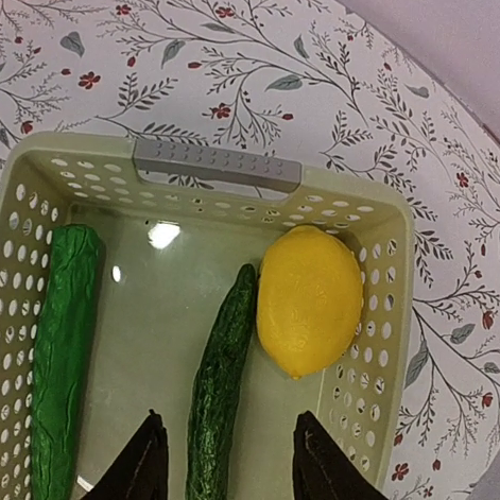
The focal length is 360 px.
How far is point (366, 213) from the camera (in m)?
0.187
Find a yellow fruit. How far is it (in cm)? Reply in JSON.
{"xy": [311, 285], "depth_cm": 18.6}
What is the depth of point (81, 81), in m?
0.249
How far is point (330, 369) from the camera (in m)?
0.223
